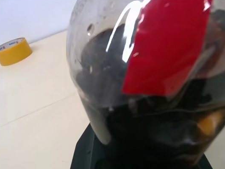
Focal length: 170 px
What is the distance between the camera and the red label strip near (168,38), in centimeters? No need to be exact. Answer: about 8 cm
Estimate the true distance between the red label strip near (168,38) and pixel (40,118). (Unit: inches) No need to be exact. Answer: about 8 in
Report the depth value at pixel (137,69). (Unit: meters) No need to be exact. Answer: about 0.07 m
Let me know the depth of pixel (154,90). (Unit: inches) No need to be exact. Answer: about 3 in
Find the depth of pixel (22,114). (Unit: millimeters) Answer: about 236 mm
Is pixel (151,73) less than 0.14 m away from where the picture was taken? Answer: yes
